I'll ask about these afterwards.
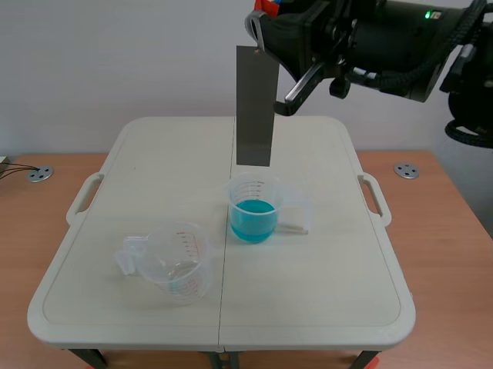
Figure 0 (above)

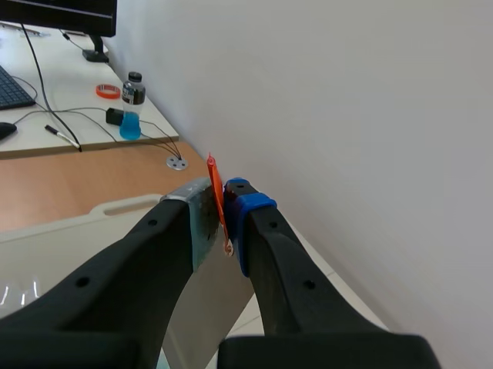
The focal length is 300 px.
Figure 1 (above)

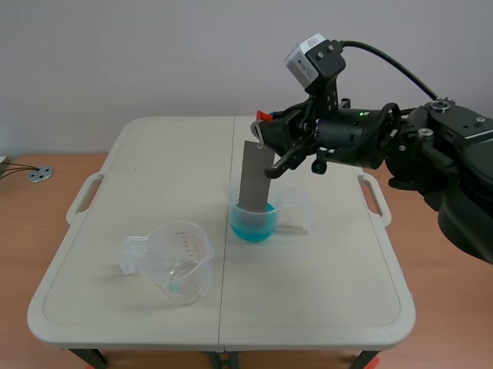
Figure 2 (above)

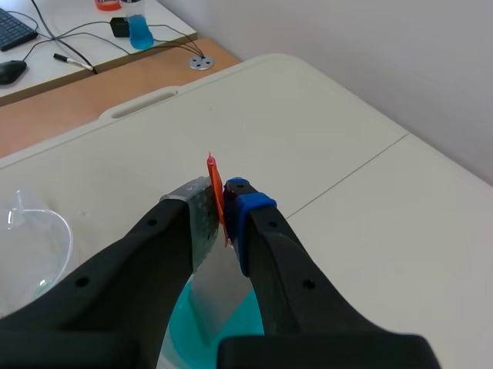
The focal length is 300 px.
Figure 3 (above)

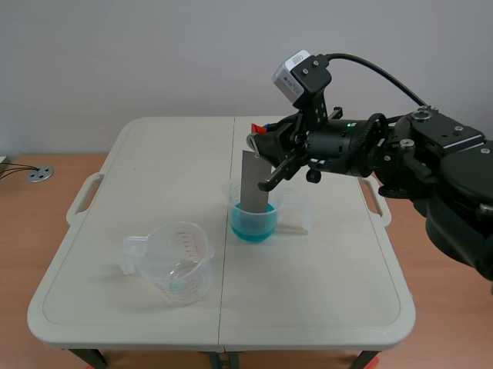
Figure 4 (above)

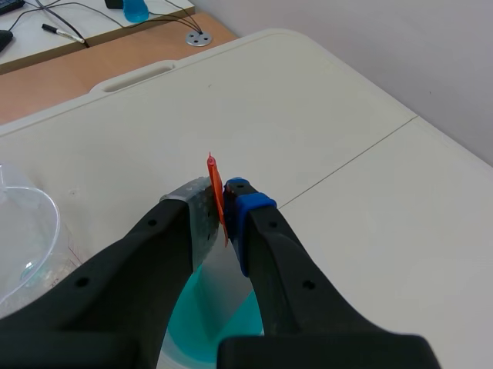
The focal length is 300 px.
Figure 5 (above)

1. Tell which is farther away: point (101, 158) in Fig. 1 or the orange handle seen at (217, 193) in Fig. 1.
point (101, 158) in Fig. 1
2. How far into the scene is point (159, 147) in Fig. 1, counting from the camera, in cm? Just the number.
103.7
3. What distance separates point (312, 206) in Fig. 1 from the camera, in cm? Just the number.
73.8
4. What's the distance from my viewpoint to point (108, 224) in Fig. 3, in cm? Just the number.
31.6
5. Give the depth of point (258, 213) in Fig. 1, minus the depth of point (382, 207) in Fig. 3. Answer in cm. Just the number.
-24.1
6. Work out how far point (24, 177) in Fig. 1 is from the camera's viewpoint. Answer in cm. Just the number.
75.4
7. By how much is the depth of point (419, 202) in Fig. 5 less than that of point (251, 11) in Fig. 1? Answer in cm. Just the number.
45.6
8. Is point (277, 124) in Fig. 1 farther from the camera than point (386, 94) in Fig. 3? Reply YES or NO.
YES
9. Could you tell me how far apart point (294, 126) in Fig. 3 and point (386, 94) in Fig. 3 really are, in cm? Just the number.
26.4
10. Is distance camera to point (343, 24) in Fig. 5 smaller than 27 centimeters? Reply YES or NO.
NO
